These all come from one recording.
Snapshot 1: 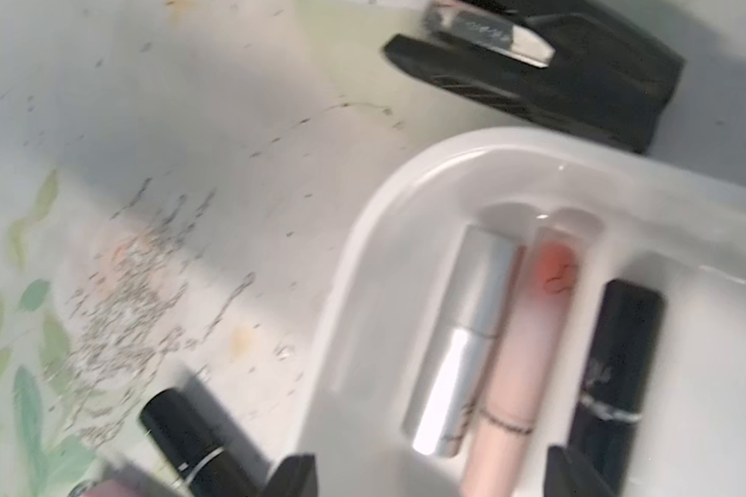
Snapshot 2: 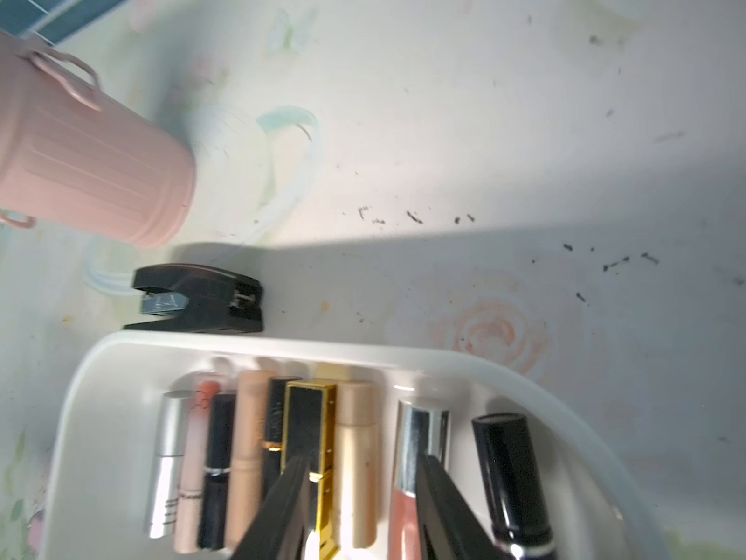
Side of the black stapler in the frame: left.
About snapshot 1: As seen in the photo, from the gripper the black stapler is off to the right.
